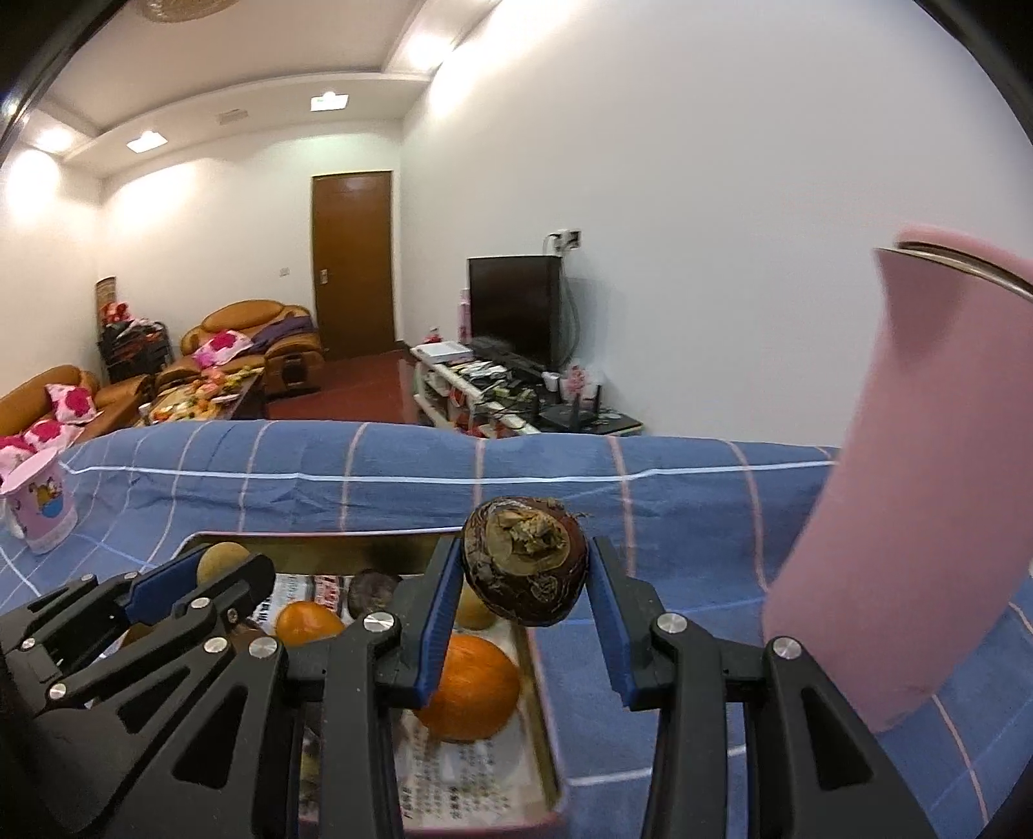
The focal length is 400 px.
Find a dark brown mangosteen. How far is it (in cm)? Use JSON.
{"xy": [525, 560], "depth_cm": 10.3}
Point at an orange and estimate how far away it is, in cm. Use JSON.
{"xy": [469, 688], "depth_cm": 12.6}
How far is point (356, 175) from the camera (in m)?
3.229
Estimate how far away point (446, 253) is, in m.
2.637
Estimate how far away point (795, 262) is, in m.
0.708
